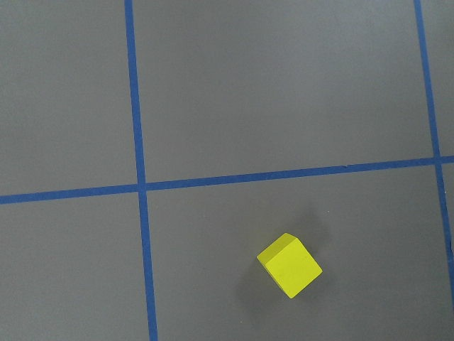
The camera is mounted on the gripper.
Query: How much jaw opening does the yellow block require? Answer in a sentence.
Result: The yellow block is approximately 2.5 inches in width.
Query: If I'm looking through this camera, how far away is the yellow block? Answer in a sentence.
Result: The yellow block lies at roughly 14.8 inches from the camera.
